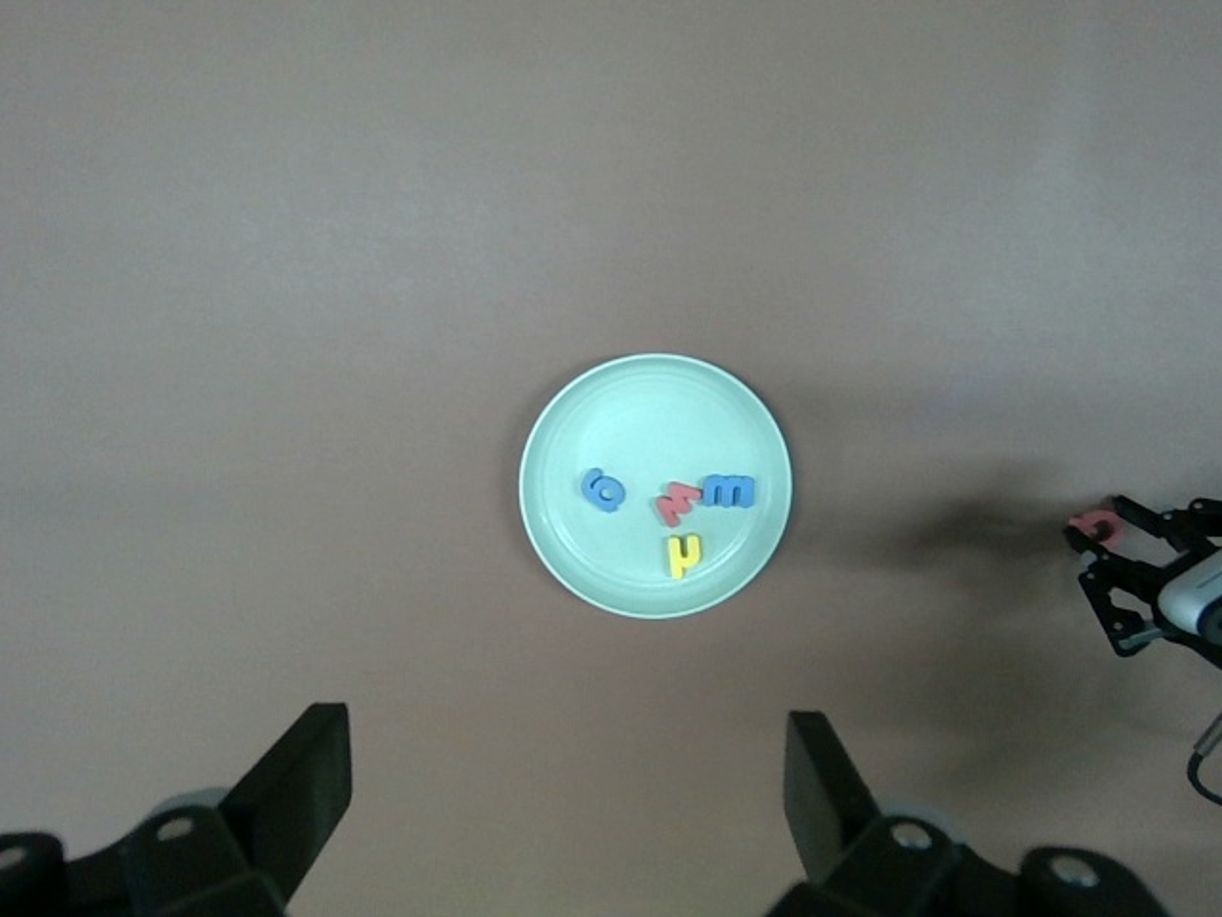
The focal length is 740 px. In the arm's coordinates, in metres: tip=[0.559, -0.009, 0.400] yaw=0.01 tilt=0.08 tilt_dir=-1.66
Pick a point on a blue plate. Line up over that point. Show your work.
Blue plate: at (642, 425)
Going straight down, the gripper lands at: (607, 459)
Error right in the picture ≈ 0.027 m
Error up in the picture ≈ 0.026 m
Picture right, in the arm's axes = (cos(yaw), sin(yaw)) = (cos(0.01), sin(0.01)) = (1.000, 0.010)
Picture up, in the arm's axes = (-sin(yaw), cos(yaw)) = (-0.010, 1.000)
Move = error right × picture right + error up × picture up = 0.027 × (1.000, 0.010) + 0.026 × (-0.010, 1.000) = (0.027, 0.026) m
Target = tip + move = (0.559, -0.009) + (0.027, 0.026) = (0.586, 0.017) m
Distance to move = √(0.027² + 0.026²) = 0.037 m
Lined up before moving (within 0.02 m)? 0.037 ≥ 0.02, so no
